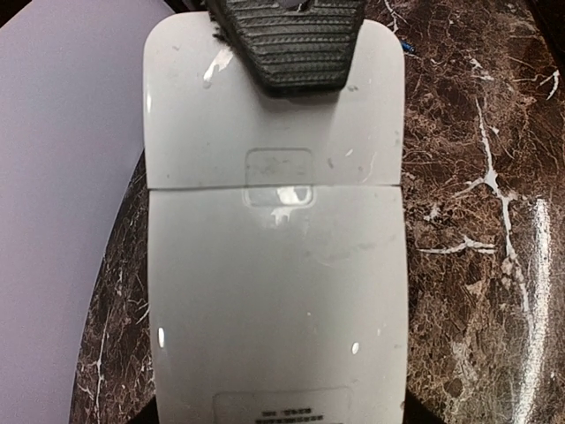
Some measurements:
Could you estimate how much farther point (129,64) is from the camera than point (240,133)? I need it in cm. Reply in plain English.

The front-to-back separation from point (240,133) back to point (129,64) is 50.7cm.

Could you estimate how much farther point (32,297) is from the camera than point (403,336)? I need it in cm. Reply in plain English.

The front-to-back separation from point (403,336) back to point (32,297) is 35.6cm.

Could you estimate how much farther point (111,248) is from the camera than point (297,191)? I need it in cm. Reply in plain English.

The front-to-back separation from point (297,191) back to point (111,248) is 44.5cm.

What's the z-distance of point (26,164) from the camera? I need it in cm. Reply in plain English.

In camera coordinates, point (26,164) has a depth of 40.5cm.

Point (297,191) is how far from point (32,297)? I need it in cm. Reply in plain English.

Point (297,191) lies at a distance from point (32,297) of about 58.9cm.

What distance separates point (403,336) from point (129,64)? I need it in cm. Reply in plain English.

The vector from point (403,336) to point (129,64) has a length of 71.5cm.

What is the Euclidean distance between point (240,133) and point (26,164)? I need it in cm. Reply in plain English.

The segment joining point (240,133) and point (26,164) has a length of 56.0cm.

